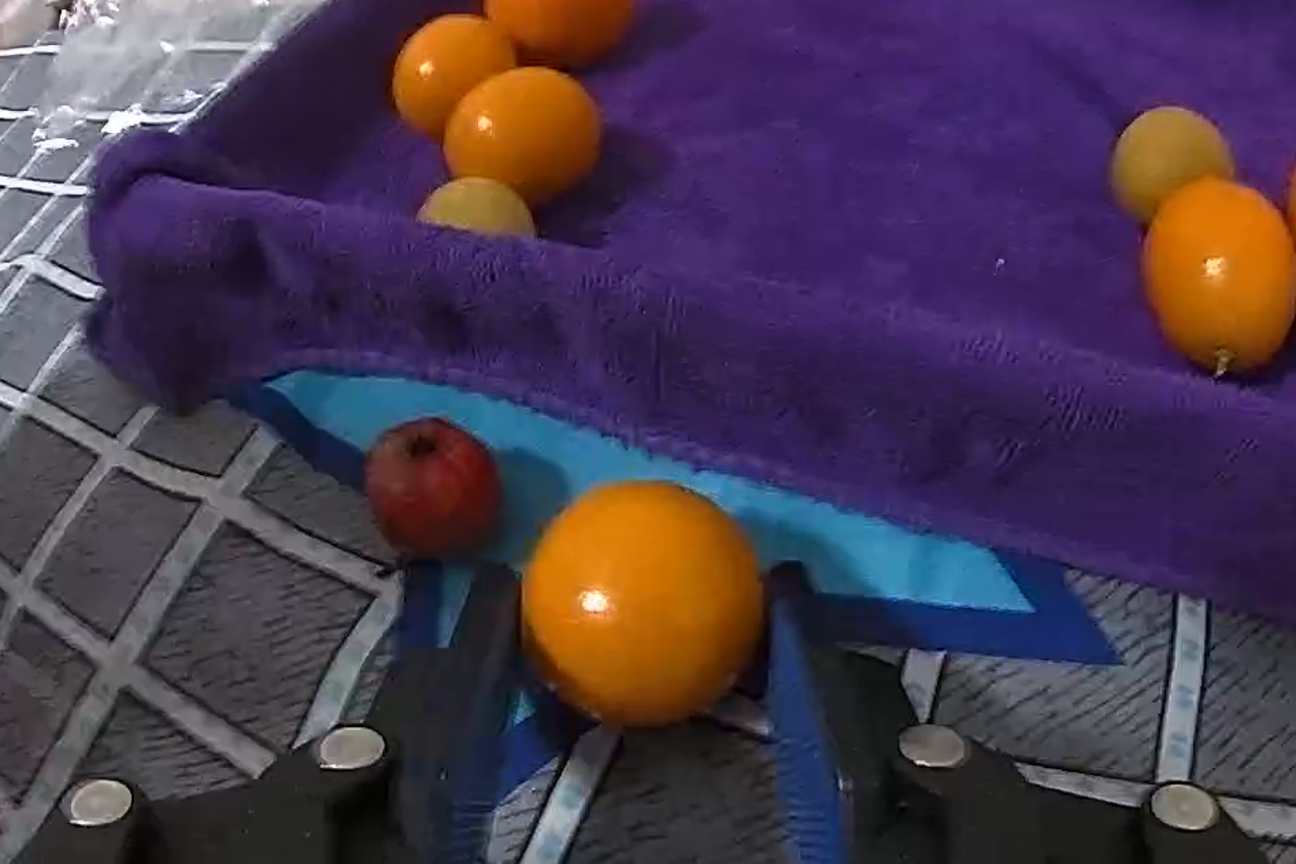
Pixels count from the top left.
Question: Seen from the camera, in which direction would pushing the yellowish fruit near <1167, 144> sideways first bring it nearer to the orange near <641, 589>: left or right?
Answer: left

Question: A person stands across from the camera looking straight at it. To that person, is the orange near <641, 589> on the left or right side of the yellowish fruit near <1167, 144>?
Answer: right

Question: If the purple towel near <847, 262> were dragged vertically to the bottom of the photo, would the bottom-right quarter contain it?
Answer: yes

